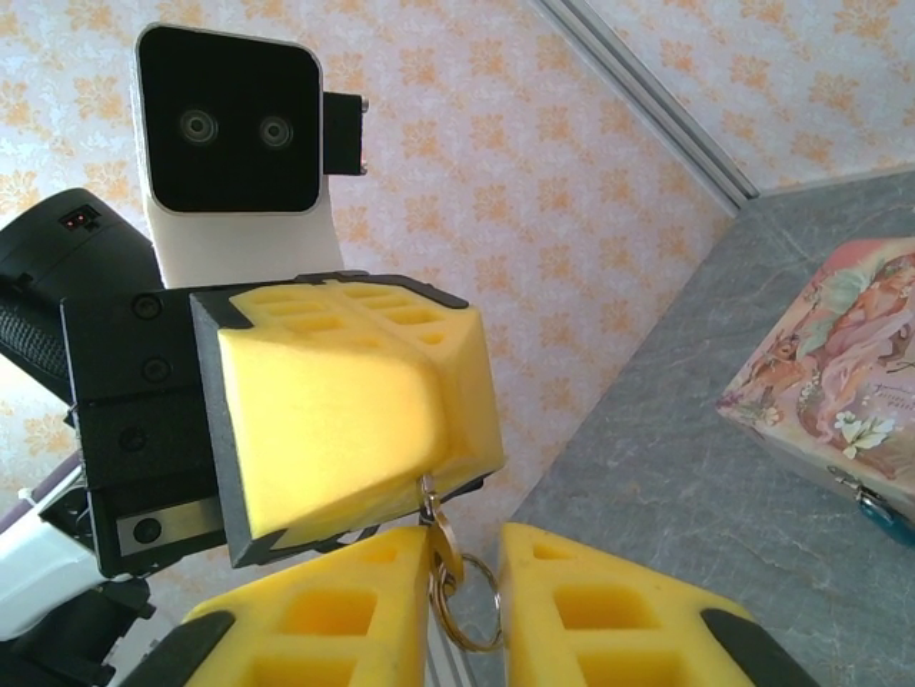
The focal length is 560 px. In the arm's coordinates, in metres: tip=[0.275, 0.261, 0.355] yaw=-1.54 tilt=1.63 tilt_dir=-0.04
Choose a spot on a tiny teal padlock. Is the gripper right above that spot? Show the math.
Tiny teal padlock: pixel (887, 518)
Spot straight below the gripper: (465, 549)
Gap right in the image ≈ 0.059 m
Gap up in the image ≈ 0.200 m
Image right, in the arm's axes = (cos(yaw), sin(yaw)) = (cos(-1.54), sin(-1.54)) = (0.031, -1.000)
Image up, in the arm's axes = (-sin(yaw), cos(yaw)) = (1.000, 0.031)
Move = gap right × image right + gap up × image up = 0.059 × (0.031, -1.000) + 0.200 × (1.000, 0.031) = (0.202, -0.053) m
New position = tip + move = (0.275, 0.261) + (0.202, -0.053) = (0.477, 0.208) m
Distance to move = √(0.202² + (-0.053)²) = 0.209 m
Lined up (within 0.02 m)? 0.209 ≥ 0.02, so no
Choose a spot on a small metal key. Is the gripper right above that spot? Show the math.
Small metal key: pixel (438, 527)
Spot straight below the gripper: (465, 549)
Gap right in the image ≈ 0.000 m
Gap up in the image ≈ 0.000 m
Image right, in the arm's axes = (cos(yaw), sin(yaw)) = (cos(-1.54), sin(-1.54)) = (0.031, -1.000)
Image up, in the arm's axes = (-sin(yaw), cos(yaw)) = (1.000, 0.031)
Move = gap right × image right + gap up × image up = 0.000 × (0.031, -1.000) + 0.000 × (1.000, 0.031) = (0.000, 0.000) m
New position = tip + move = (0.275, 0.261) + (0.000, 0.000) = (0.275, 0.261) m
Distance to move = √(0.000² + 0.000²) = 0.000 m
Lined up (within 0.02 m)? 0.000 < 0.02, so yes
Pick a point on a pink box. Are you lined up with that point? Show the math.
Pink box: pixel (844, 372)
Spot straight below the gripper: (465, 549)
Gap right in the image ≈ 0.109 m
Gap up in the image ≈ 0.266 m
Image right, in the arm's axes = (cos(yaw), sin(yaw)) = (cos(-1.54), sin(-1.54)) = (0.031, -1.000)
Image up, in the arm's axes = (-sin(yaw), cos(yaw)) = (1.000, 0.031)
Move = gap right × image right + gap up × image up = 0.109 × (0.031, -1.000) + 0.266 × (1.000, 0.031) = (0.269, -0.101) m
New position = tip + move = (0.275, 0.261) + (0.269, -0.101) = (0.544, 0.160) m
Distance to move = √(0.269² + (-0.101)²) = 0.287 m
Lined up (within 0.02 m)? 0.287 ≥ 0.02, so no
